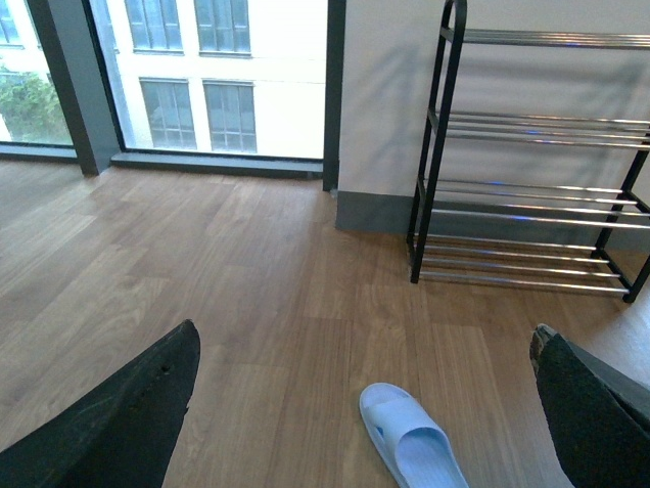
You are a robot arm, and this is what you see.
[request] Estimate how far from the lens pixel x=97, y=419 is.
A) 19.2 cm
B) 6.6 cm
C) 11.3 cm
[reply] B
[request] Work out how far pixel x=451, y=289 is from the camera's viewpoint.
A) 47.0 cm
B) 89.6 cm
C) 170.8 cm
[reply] B
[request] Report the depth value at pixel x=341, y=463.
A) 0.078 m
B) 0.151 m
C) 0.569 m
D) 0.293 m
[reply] C
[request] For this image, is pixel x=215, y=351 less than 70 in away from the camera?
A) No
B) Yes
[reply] B
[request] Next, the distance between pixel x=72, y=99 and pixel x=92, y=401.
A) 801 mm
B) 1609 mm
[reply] B
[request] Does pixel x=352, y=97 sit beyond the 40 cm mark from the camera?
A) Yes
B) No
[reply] A
